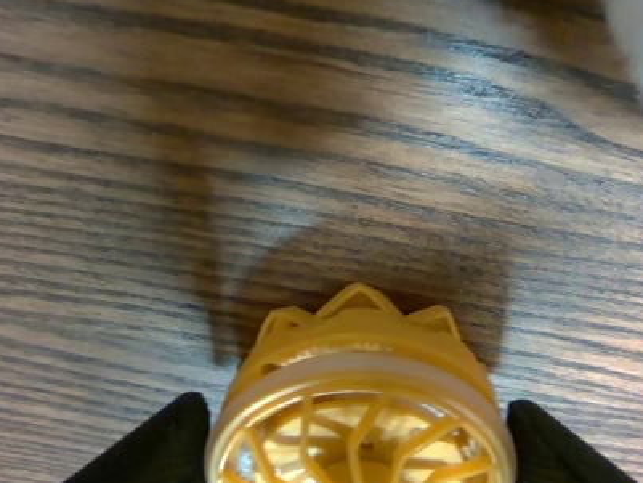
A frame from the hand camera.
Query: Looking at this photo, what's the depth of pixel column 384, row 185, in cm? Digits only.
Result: 8.6
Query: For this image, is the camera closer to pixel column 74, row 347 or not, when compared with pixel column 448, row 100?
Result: nope
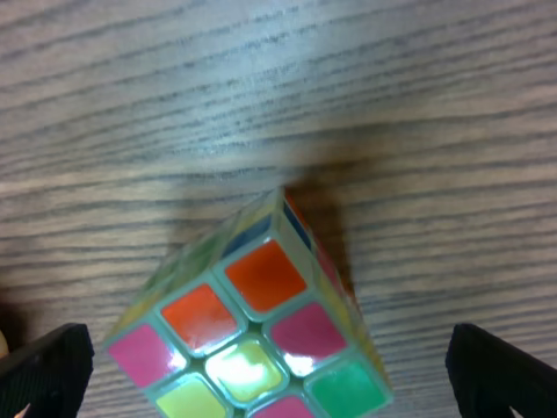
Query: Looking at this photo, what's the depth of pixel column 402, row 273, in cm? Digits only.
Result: 14.8
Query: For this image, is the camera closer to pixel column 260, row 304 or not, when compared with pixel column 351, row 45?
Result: yep
